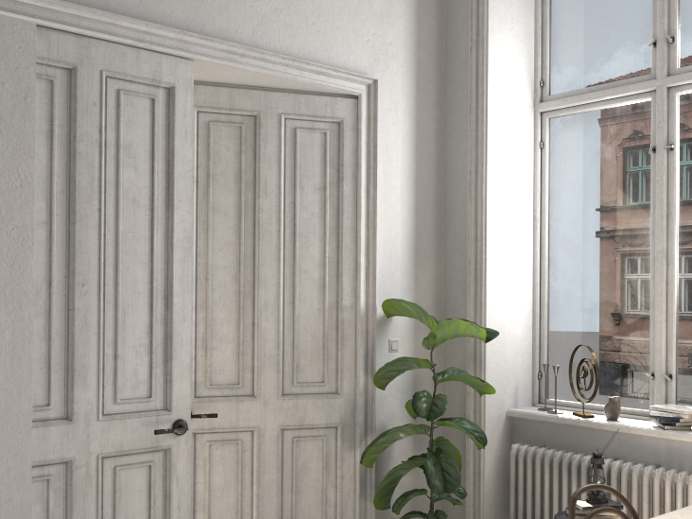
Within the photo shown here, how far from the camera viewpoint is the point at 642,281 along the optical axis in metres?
4.83

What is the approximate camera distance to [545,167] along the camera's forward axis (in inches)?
211

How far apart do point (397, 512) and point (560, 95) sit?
2762mm

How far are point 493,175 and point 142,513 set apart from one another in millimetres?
2806

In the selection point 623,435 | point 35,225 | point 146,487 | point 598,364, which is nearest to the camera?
point 35,225

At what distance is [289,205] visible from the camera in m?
4.83

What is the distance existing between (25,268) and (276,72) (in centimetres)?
169

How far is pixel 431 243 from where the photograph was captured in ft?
17.4

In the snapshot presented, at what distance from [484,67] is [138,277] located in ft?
8.14

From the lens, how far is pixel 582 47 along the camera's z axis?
5.22 meters

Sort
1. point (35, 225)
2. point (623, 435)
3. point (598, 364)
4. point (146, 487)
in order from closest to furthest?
point (35, 225) → point (146, 487) → point (623, 435) → point (598, 364)

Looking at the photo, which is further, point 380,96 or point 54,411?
point 380,96

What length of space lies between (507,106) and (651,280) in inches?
55.2

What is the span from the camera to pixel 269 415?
4.73 meters

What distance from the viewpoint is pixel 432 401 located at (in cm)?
462

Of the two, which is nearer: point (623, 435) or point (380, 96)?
point (623, 435)

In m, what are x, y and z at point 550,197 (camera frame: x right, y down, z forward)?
(1.31, -0.40, 5.36)

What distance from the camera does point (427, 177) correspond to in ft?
17.4

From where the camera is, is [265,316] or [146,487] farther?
[265,316]

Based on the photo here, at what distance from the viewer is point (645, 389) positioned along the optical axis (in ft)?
15.7

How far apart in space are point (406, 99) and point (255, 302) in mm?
1572

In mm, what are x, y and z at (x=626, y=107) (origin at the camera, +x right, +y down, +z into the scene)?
(1666, -904, 4962)

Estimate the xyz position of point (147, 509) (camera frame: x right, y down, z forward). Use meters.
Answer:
(-0.96, 1.21, 4.05)
